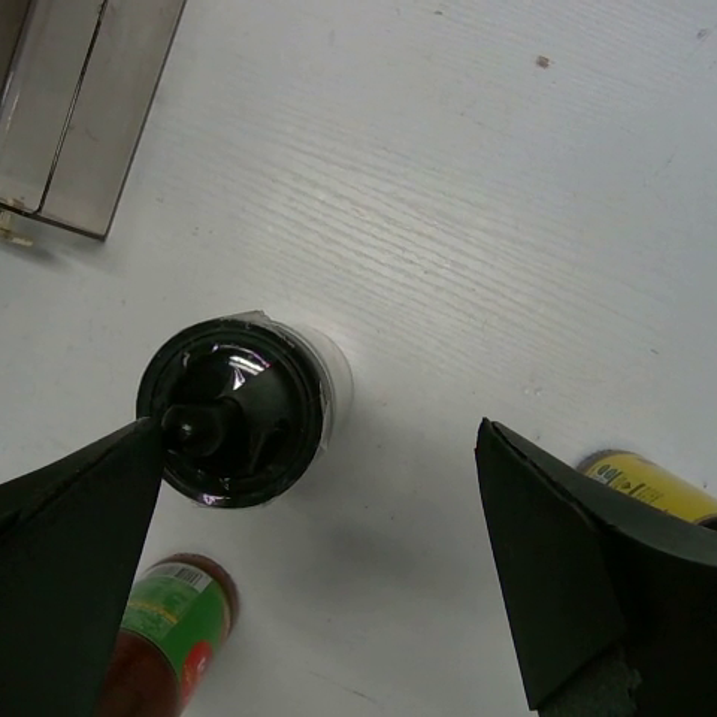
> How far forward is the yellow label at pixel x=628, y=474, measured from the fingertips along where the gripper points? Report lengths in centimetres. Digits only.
3.6
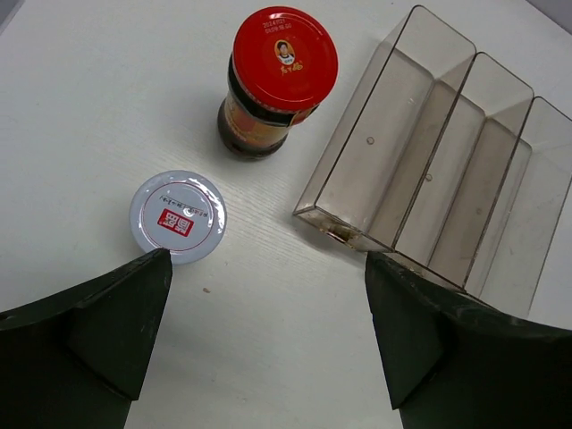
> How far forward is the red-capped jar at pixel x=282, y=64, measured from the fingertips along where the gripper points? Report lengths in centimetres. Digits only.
12.0
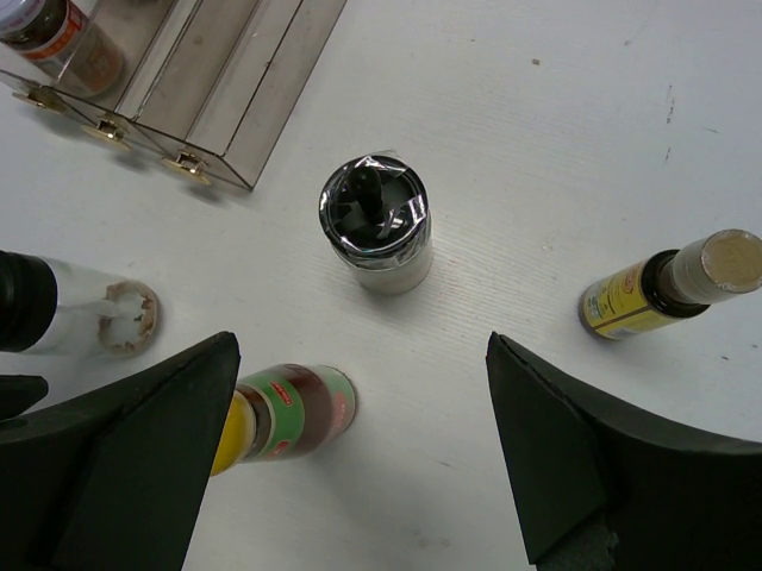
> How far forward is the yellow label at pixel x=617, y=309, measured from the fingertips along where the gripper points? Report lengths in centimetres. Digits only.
8.5
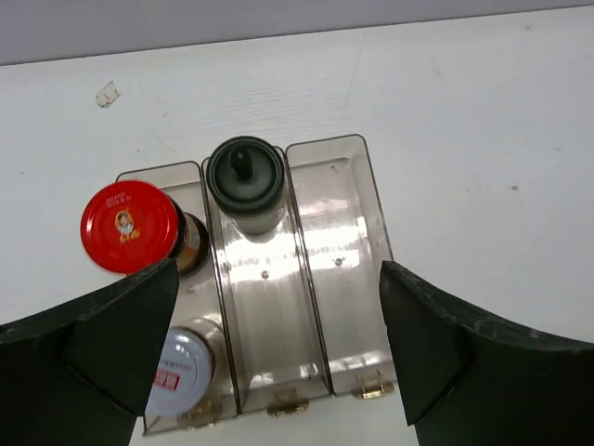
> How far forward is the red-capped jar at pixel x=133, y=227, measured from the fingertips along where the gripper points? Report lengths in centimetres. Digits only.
7.4
